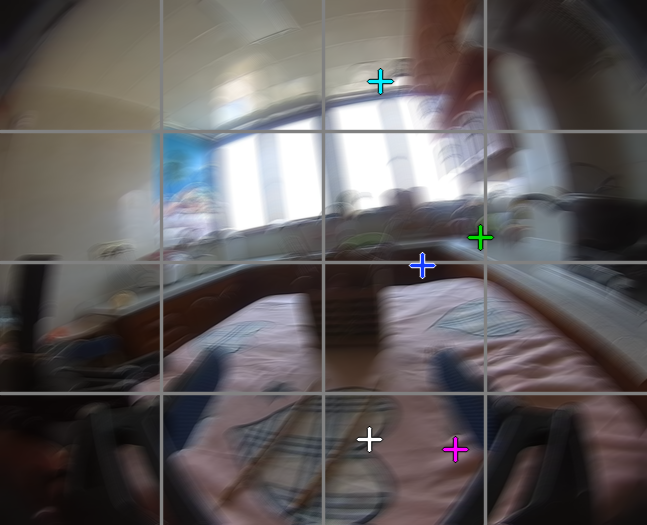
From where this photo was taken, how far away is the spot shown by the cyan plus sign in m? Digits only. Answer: 1.73
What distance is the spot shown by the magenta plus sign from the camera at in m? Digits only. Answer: 0.18
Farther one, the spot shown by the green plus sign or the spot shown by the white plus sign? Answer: spot shown by the green plus sign
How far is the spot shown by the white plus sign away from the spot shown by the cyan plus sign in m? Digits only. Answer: 2.52
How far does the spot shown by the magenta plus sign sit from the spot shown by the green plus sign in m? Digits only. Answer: 1.65
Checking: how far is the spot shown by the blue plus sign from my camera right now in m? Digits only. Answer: 1.57
